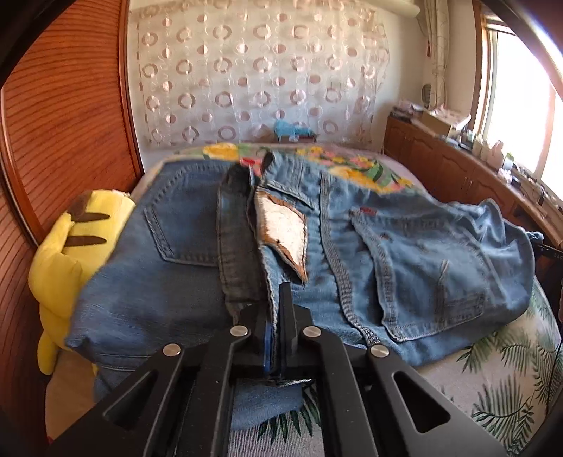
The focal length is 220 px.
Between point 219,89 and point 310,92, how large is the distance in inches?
30.10

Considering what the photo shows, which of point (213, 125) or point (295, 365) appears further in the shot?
point (213, 125)

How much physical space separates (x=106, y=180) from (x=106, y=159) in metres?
0.09

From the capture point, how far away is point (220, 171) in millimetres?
239

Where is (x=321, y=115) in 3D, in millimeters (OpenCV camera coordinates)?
(400, -1056, 1685)

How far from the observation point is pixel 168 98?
1.42 metres

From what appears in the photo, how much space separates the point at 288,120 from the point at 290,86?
1.039ft

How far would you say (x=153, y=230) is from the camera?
166 mm

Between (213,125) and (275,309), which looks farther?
(213,125)

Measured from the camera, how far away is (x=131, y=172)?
0.85 metres

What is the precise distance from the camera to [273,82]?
147.4cm

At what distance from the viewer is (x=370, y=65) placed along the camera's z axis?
135.2 cm

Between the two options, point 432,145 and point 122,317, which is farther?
point 432,145

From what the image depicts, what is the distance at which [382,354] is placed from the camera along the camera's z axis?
0.06m

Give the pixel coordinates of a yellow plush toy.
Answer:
[67,253]

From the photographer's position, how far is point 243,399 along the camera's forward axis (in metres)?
0.10

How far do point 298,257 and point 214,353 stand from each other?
0.288 feet

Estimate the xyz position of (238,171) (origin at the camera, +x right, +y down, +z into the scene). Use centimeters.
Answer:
(-3.6, -6.1, 19.9)
